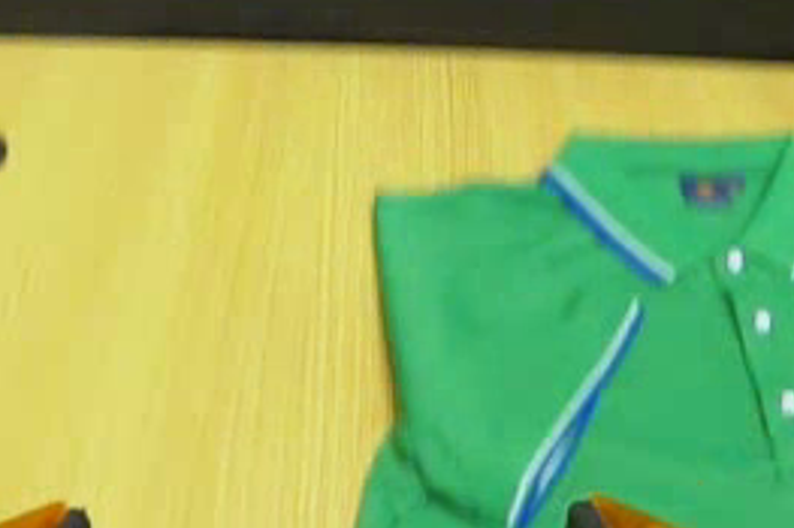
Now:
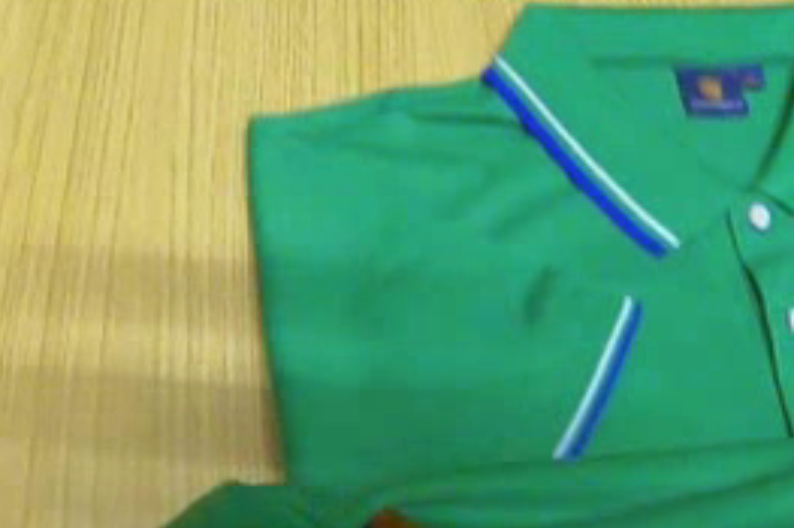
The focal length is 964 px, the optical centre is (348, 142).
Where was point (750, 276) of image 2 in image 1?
[727, 296]
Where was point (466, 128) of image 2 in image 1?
[527, 205]
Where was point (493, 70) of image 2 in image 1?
[548, 171]
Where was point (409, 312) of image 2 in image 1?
[480, 309]
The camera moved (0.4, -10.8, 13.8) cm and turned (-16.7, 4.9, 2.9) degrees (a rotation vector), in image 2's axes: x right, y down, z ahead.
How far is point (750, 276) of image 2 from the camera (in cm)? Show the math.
Same point in image 1: (727, 296)
Lens distortion: too large to triangulate
Depth ≈ 32.0 cm
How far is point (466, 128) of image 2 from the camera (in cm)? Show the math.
Same point in image 1: (527, 205)
Lens distortion: too large to triangulate
Depth ≈ 36.4 cm
